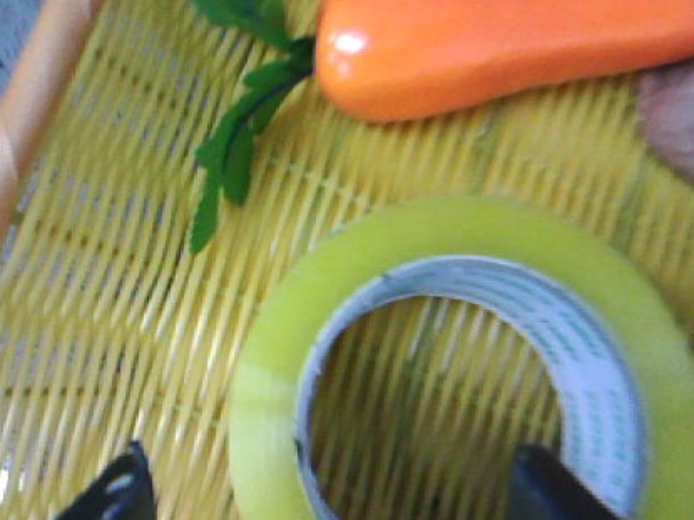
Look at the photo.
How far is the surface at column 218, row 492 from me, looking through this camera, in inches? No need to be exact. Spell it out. Nine inches
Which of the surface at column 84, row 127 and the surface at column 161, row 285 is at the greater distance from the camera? The surface at column 161, row 285
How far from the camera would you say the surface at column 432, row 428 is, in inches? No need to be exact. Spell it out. Nine inches
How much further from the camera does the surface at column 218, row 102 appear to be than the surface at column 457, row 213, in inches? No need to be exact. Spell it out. Two inches
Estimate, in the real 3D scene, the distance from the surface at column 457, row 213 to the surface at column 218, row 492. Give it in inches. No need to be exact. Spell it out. Four inches
